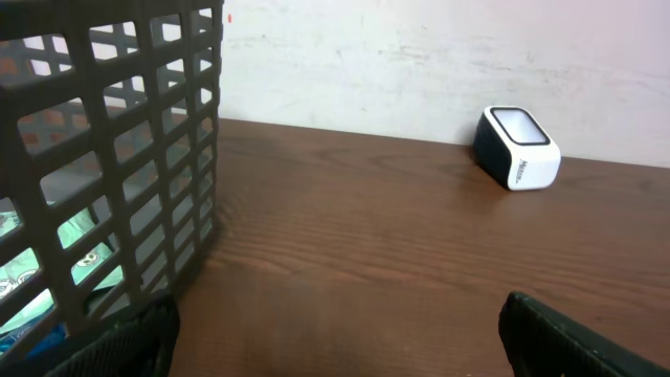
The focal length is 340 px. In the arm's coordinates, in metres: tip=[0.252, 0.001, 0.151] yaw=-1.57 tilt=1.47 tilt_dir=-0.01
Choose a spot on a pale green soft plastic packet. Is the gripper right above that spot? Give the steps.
Pale green soft plastic packet: at (19, 268)
Going straight down, the gripper lands: below the image
Error right in the image ≈ -0.203 m
Error up in the image ≈ 0.099 m
Image right, in the arm's axes = (cos(yaw), sin(yaw)) = (cos(-1.57), sin(-1.57)) = (0.001, -1.000)
Image up, in the arm's axes = (-sin(yaw), cos(yaw)) = (1.000, 0.001)
Move = error right × image right + error up × image up = -0.203 × (0.001, -1.000) + 0.099 × (1.000, 0.001) = (0.099, 0.203) m
Target = tip + move = (0.252, 0.001) + (0.099, 0.203) = (0.351, 0.204) m
Length of the move = √(0.099² + 0.203²) = 0.226 m
Lined up (within 0.02 m)? 0.226 ≥ 0.02, so no
